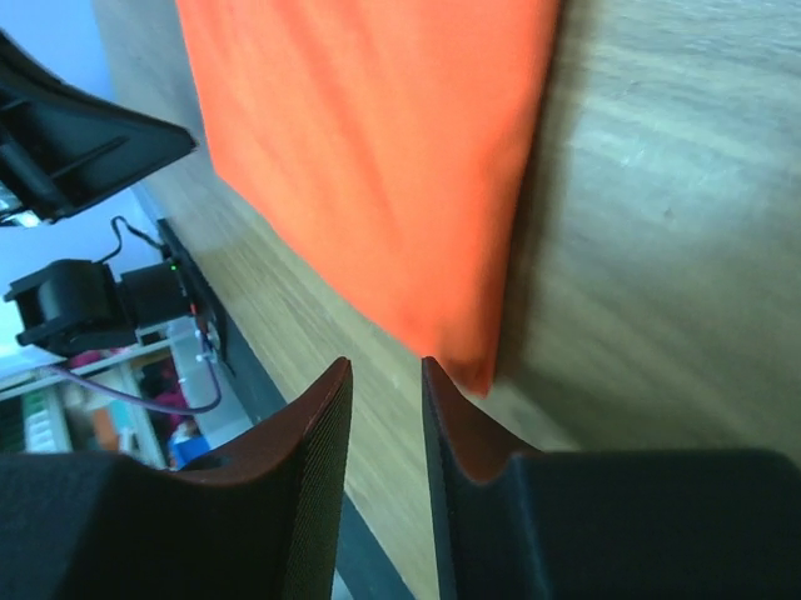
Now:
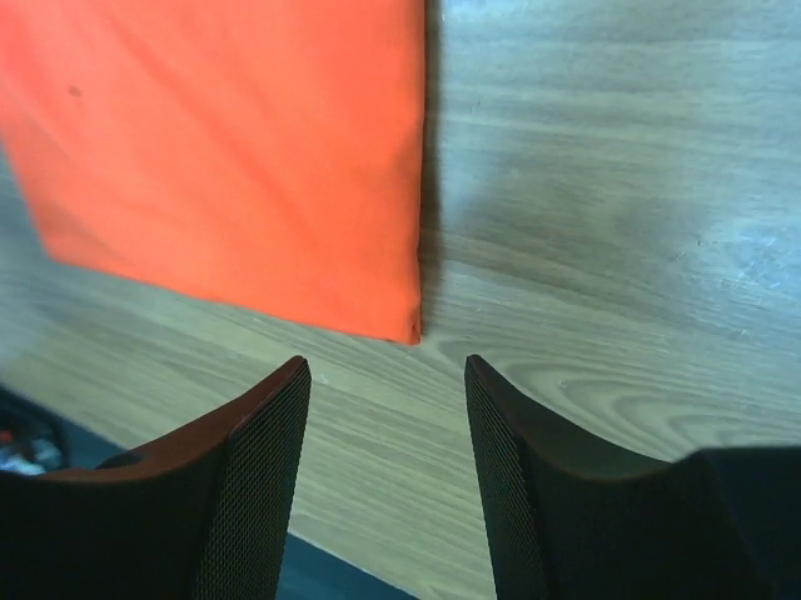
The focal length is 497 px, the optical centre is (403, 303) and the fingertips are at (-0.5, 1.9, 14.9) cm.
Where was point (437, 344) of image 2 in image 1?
[509, 407]
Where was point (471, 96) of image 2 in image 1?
[627, 70]
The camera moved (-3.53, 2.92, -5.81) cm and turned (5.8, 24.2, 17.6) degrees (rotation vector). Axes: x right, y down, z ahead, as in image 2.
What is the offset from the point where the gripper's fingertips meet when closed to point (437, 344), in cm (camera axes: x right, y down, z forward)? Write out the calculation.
In image 1: (509, 407)
Lens distortion: small
Corrected for the turn = (509, 407) rotated by (-5.8, -24.2, -17.6) degrees = (334, 454)
Disparity in y = 454 - 344 = 110 px
Pixels from centre = 454 - 303 = 151 px
Depth = (focal length * move down - pixels from centre * move ahead) / disparity = (497 * 2.92 - 151 * (-5.81)) / 110 = (1451.24 - (-877.31)) / 110 = 2328.55 / 110 = 21.2 cm
Right of the camera = (x - centre x) * depth / focal length = (437 - 403) * 21.2 / 497 = 1.5 cm
Down from the camera = (y - centre y) * depth / focal length = (344 - 303) * 21.2 / 497 = 1.7 cm
From the fingertips = (right, down, depth) - fingertips = (1.5, 1.7, 21.2) - (-0.5, 1.9, 14.9) = (2.0, -0.2, 6.3) cm
If I closed now, would that point be between the fingertips? no
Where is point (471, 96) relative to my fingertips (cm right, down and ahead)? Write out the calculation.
In image 1: (627, 70)
Lens distortion: small
Corrected for the turn = (627, 70) rotated by (-5.8, -24.2, -17.6) degrees = (339, 121)
Disparity in x = 339 - 471 = -132 px
Pixels from centre = 339 - 403 = -64 px
Depth = (focal length * move right - pixels from centre * move ahead) / disparity = (497 * (-3.53) - (-64) * (-5.81)) / (-132) = (-1754.41 - 371.84) / (-132) = -2126.25 / (-132) = 16.1 cm
Right of the camera = (x - centre x) * depth / focal length = (471 - 403) * 16.1 / 497 = 2.2 cm
Down from the camera = (y - centre y) * depth / focal length = (96 - 303) * 16.1 / 497 = -6.7 cm
From the fingertips = (right, down, depth) - fingertips = (2.2, -6.7, 16.1) - (-0.5, 1.9, 14.9) = (2.7, -8.6, 1.2) cm
If I closed now, would that point be between the fingertips? no
